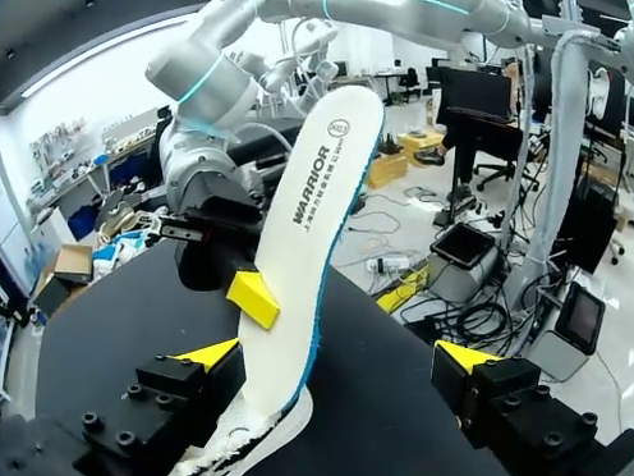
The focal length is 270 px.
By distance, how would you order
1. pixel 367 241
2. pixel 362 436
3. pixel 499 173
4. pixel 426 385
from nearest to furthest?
pixel 362 436, pixel 426 385, pixel 367 241, pixel 499 173

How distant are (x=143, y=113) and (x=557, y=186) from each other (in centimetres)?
485.8

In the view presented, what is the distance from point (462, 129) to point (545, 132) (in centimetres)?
55.0

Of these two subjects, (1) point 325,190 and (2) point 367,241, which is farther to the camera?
(2) point 367,241

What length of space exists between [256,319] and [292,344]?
3.6 centimetres

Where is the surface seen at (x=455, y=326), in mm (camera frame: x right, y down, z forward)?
(547, 353, 932)

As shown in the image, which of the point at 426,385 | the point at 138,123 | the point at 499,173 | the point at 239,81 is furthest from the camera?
the point at 138,123

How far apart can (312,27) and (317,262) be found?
4.537ft

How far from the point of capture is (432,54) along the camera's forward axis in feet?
16.240

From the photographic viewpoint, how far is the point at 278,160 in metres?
2.202

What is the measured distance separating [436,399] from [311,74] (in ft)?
5.833

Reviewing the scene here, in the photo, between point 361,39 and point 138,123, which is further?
point 361,39

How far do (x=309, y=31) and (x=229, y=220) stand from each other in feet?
4.324

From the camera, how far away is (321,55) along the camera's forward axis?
1307 millimetres

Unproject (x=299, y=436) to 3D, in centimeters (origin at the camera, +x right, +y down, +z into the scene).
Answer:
(-2.2, 19.6, 21.5)

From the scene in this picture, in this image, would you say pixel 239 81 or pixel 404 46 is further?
pixel 404 46

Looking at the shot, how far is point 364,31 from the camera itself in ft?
15.109

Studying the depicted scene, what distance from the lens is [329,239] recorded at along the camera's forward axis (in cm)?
14.9

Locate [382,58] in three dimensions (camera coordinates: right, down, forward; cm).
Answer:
(139.3, -411.7, 503.9)

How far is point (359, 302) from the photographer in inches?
13.58

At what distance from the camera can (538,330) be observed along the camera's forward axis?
28.06 inches

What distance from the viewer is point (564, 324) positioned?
56.7 centimetres

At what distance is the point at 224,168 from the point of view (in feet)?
0.983
